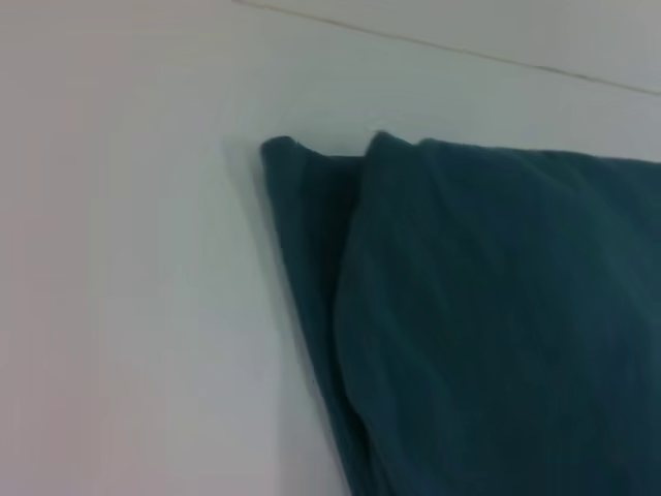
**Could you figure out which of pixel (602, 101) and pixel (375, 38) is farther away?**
pixel (602, 101)

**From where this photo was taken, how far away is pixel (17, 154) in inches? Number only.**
8.4

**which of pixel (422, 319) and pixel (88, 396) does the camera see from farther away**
pixel (422, 319)

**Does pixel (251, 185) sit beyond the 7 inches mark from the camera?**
Yes.

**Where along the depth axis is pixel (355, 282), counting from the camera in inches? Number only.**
9.1

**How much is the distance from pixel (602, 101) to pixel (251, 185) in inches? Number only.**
9.7

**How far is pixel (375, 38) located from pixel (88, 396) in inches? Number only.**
8.9

